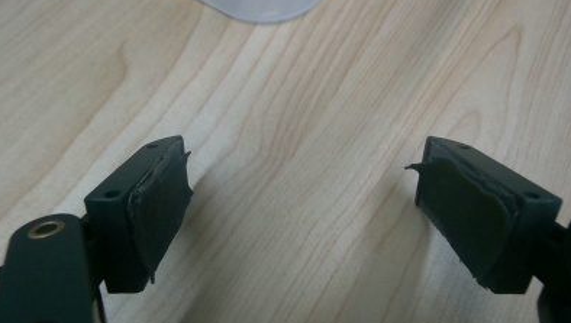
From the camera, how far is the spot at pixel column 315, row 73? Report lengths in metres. Close to 0.123 metres.
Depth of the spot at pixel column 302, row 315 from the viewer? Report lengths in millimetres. Maybe 92 millimetres.
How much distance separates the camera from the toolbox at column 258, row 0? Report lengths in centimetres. 13.6 centimetres or so.
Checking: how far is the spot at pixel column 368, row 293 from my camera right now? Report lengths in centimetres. Depth: 9.5 centimetres.
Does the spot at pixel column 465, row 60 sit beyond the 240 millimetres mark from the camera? No
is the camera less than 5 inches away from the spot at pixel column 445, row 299 Yes
